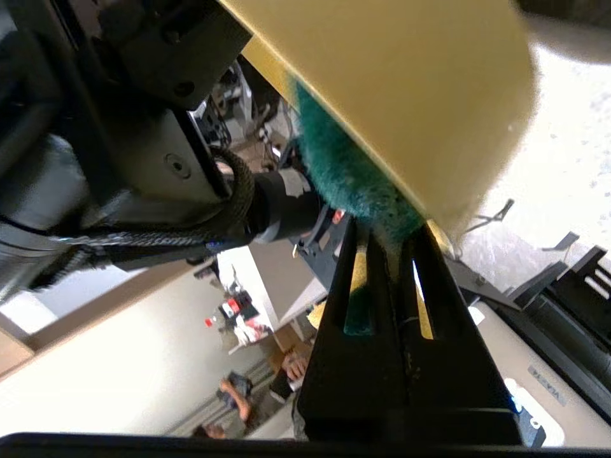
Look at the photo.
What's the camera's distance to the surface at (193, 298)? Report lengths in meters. 3.786 m.
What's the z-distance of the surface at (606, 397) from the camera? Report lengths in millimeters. 357 mm.
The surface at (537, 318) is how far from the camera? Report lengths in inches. 16.6 in.
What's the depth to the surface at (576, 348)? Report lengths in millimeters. 414 mm.
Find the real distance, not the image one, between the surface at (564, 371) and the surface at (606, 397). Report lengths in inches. 1.7 in.
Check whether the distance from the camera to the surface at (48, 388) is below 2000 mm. No.
